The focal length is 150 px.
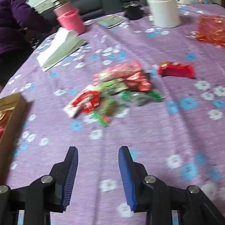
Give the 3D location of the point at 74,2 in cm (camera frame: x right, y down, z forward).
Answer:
(-36.2, -115.5, 122.7)

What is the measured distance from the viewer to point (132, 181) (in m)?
0.079

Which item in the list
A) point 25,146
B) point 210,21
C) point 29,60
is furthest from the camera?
point 29,60

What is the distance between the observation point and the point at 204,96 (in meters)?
0.205

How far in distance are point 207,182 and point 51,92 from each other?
1.154 ft

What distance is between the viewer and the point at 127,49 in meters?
0.319

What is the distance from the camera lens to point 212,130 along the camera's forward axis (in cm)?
17.1

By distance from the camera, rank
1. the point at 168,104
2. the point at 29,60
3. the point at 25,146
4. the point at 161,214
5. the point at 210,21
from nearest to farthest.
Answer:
the point at 161,214, the point at 168,104, the point at 25,146, the point at 210,21, the point at 29,60

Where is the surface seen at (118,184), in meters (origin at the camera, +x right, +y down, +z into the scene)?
(0.009, 0.089, 0.171)

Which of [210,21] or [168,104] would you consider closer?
[168,104]

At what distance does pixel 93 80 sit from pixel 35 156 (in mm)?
192

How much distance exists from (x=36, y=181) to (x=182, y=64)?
0.898 ft

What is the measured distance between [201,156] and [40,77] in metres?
0.443

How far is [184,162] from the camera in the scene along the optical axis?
6.34 inches

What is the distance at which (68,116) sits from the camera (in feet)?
0.890

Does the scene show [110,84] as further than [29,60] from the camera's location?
No

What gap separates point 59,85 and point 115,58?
149 millimetres

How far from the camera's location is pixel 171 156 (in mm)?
172

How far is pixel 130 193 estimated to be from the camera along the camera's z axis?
7.4 cm

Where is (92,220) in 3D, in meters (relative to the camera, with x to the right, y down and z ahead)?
(-0.021, 0.133, 0.148)

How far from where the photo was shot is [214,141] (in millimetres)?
160

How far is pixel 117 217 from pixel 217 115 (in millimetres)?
190

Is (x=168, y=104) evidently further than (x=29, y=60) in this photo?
No
